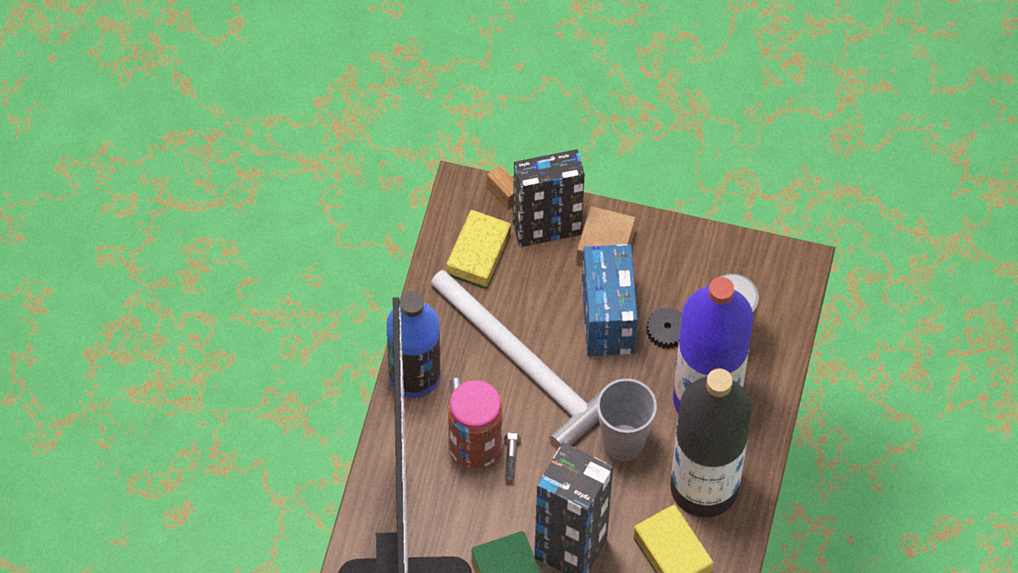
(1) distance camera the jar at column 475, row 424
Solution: Approximately 4.39 m
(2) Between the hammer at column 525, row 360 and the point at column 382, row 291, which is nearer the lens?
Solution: The hammer at column 525, row 360
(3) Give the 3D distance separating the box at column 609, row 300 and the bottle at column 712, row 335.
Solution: Approximately 0.23 m
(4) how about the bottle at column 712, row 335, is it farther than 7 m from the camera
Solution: No
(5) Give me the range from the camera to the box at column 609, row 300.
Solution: Approximately 4.50 m
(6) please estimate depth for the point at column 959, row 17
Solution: Approximately 5.60 m
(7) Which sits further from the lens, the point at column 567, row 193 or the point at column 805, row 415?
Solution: The point at column 805, row 415
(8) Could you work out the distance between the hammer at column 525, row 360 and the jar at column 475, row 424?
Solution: Approximately 0.19 m
